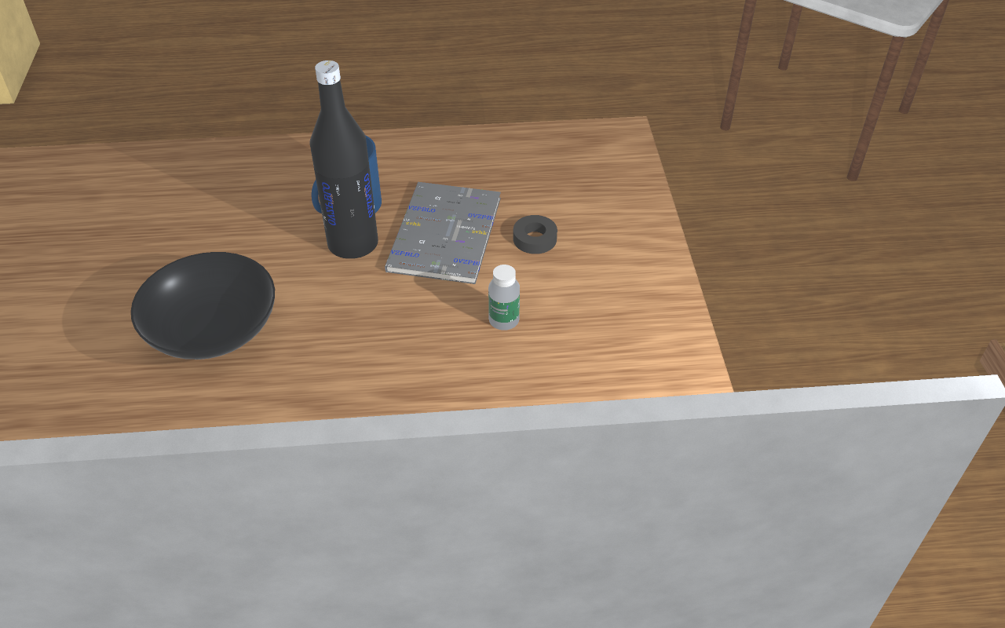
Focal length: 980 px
Prompt: Taking 9.3 ft as the threshold, is the surface at x=150, y=170 beyond it from the camera? (Y/N)
Response: N.

Prompt: distance camera the bottle at x=504, y=298
[feet] Tell me briefly.
Response: Roughly 4.3 ft.

Prompt: How far is it from the bowl at x=203, y=304 over to the bottle at x=504, y=298 in feet? Answer in a sentence.
Response: It comes to 1.4 ft.

Prompt: How far away does the surface at x=671, y=371 sit from the point where this was shot in feet? Tell me briefly.
Response: Close to 4.2 ft.

Prompt: Quick one: the surface at x=153, y=61 or the bowl at x=203, y=304, which is farther out from the camera? Answer in a sentence.
Response: The surface at x=153, y=61 is farther.

Prompt: Measure the surface at x=336, y=253 to the surface at x=323, y=109, straight line. [feet] Tell me briefly.
Response: Roughly 0.8 ft in a straight line.

Prompt: In this photo, does the surface at x=323, y=109 lie less than 2.5 ft from the point the shot was taken from? (Y/N)
Response: N.

Prompt: What's the depth of the surface at x=183, y=282 in this frame in feet? Answer in a sentence.
Response: I'd estimate 4.5 ft.

